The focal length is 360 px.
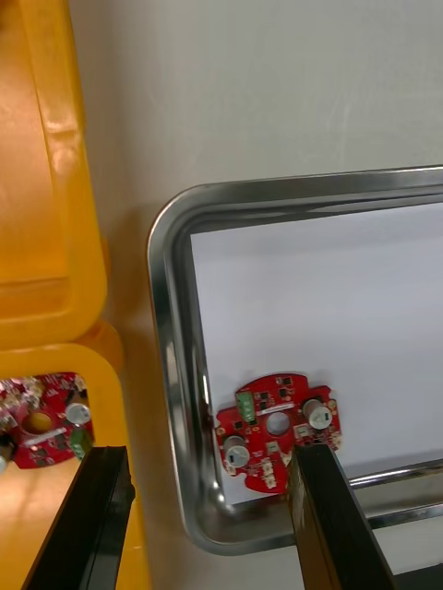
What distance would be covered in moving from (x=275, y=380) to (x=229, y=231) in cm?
11.2

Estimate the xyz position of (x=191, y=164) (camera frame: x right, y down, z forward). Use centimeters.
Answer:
(-1.3, -7.5, 22.4)

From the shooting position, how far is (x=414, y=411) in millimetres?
287

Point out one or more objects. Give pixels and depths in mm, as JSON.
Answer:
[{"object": "metal tray", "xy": [171, 303], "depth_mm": 213}]

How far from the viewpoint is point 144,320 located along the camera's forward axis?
9.52 inches

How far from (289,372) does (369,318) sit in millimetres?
71

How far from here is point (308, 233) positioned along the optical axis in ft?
0.80

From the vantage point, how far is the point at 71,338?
0.558 ft

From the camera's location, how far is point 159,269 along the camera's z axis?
0.21 meters

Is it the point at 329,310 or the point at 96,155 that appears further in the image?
the point at 329,310

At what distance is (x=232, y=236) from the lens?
9.25 inches

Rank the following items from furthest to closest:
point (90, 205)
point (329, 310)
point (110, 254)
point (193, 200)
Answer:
1. point (329, 310)
2. point (110, 254)
3. point (193, 200)
4. point (90, 205)

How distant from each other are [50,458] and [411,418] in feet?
0.90

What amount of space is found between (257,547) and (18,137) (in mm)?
307

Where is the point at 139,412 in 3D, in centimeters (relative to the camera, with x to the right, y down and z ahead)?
(-5.1, 8.9, 25.6)

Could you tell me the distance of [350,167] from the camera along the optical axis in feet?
0.78

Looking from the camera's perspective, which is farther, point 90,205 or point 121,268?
point 121,268

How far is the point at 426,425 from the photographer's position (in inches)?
11.50
